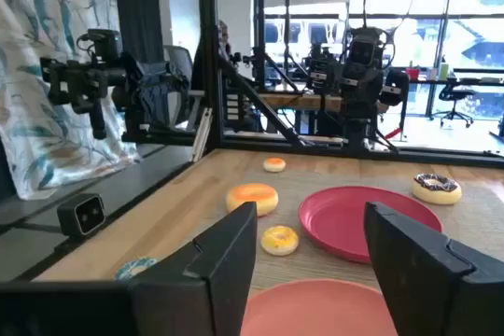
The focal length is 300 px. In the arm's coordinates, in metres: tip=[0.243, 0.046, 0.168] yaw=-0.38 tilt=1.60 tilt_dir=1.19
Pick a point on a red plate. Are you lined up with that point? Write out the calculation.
Red plate: at (331, 209)
Where the gripper would land if lowered vertically: below the picture
Gap right in the picture: about 0.057 m
Gap up in the picture: about 0.350 m
Picture right, in the arm's axes = (cos(yaw), sin(yaw)) = (cos(-0.38), sin(-0.38)) = (0.929, -0.371)
Picture up, in the arm's axes = (-sin(yaw), cos(yaw)) = (0.371, 0.929)
Move = gap right * picture right + gap up * picture up = 0.057 * (0.929, -0.371) + 0.350 * (0.371, 0.929) = (0.183, 0.304) m
Target = tip + move = (0.243, 0.046) + (0.183, 0.304) = (0.426, 0.350) m
Length of the move = sqrt(0.183^2 + 0.304^2) = 0.355 m
Lined up (within 0.02 m)? 0.355 >= 0.02, so no
